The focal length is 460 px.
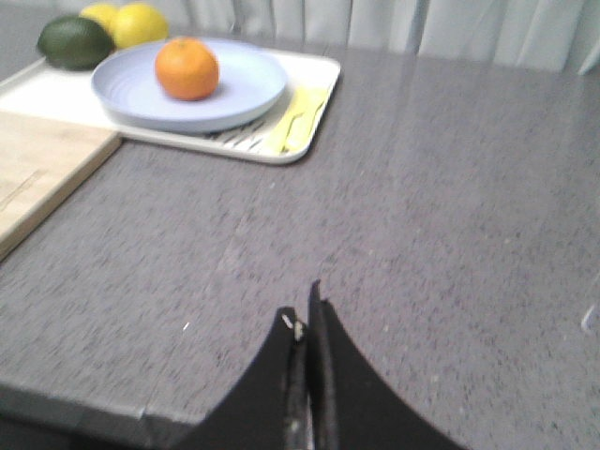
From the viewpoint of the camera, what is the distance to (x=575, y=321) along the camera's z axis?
325mm

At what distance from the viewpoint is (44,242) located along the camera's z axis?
36.7 centimetres

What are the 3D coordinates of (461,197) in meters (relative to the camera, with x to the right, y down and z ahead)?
(0.154, -0.016, 0.434)

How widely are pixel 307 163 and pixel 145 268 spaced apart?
0.642ft

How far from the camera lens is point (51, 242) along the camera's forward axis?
1.204ft

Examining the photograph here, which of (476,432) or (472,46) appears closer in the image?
(476,432)

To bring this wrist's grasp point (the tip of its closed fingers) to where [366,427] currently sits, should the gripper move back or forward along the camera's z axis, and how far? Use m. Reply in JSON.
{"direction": "back", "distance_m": 0.051}

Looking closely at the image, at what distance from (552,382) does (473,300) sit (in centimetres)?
7.1

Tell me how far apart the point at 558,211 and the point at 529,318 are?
0.474ft

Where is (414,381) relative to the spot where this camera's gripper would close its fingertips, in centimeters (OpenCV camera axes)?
(6.9, 7.0, 16.7)

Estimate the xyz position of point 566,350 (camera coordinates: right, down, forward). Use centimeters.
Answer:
(17.7, 8.9, 30.6)

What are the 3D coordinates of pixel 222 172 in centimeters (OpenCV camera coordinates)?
(-7.2, -4.0, 44.6)

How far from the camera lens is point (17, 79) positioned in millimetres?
566

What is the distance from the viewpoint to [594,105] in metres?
0.598

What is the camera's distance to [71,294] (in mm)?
326

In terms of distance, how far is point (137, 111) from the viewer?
529 millimetres

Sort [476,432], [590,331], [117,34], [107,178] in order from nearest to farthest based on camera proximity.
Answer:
[476,432], [590,331], [107,178], [117,34]

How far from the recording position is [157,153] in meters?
0.470

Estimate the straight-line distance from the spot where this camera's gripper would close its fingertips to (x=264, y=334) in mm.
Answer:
195

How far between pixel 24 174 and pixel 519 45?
25.81 inches

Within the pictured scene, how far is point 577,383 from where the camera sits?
0.940ft

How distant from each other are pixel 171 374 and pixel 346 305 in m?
0.124

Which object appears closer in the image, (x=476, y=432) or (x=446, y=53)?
(x=476, y=432)

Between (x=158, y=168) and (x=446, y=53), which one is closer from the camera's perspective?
(x=158, y=168)

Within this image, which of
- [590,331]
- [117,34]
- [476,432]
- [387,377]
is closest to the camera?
[476,432]

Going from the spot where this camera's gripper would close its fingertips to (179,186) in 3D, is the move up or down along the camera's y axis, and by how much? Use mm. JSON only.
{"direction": "up", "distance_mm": 58}

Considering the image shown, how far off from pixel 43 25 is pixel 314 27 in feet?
1.376
